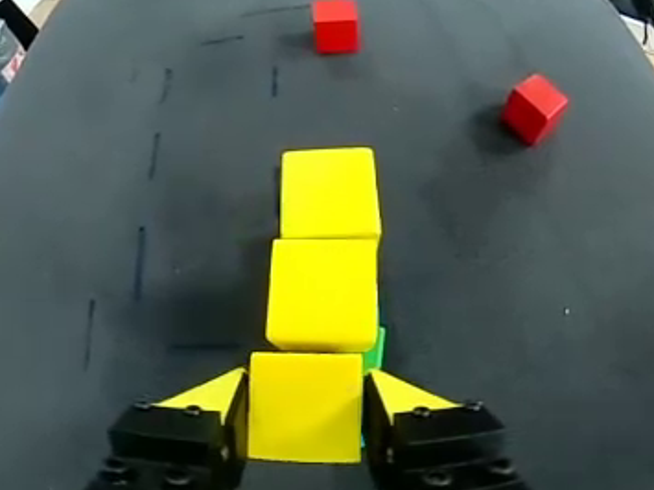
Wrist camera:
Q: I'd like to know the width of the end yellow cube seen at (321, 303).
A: Maybe 2.9 cm.
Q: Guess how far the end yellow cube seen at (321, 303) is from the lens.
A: The depth is 10.4 cm.
